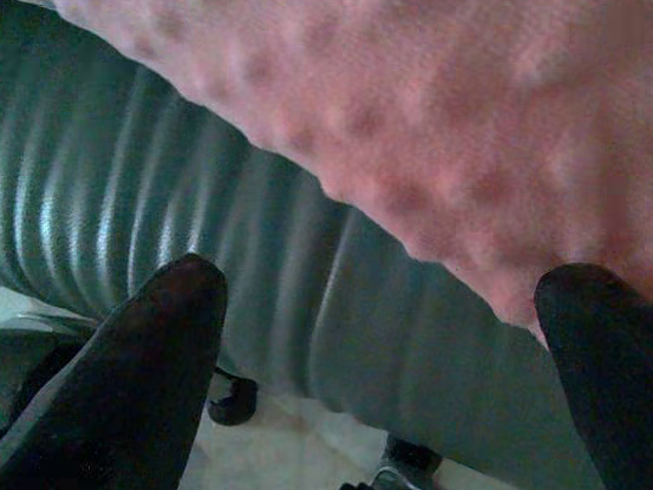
Point x=640, y=280 is at a depth of four inches.
From the viewpoint of this photo, point x=78, y=439 is two inches away.
Looking through the camera, point x=197, y=286 is about three inches away.
